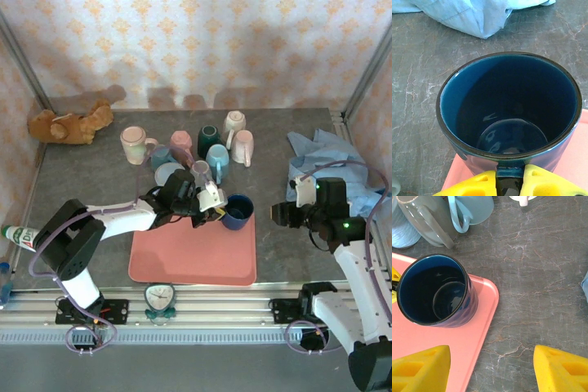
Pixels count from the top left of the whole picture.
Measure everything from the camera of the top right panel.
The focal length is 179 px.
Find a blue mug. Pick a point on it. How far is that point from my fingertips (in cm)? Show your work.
Where the fingertips would meet: at (509, 175), depth ~ 9.4 cm
Blue mug: at (508, 113), depth ~ 17.5 cm
Ahead = object depth - fingertip depth = 17.5 - 9.4 = 8.1 cm
Right of the fingertips ~ 0.0 cm
Down from the fingertips ~ -3.0 cm
Distance = sqrt(ahead**2 + right**2 + down**2) = sqrt(8.1**2 + 0.0**2 + (-3.0)**2) = 8.6 cm
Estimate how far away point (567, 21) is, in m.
0.316
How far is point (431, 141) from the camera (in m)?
0.208
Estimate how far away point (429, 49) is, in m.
0.296
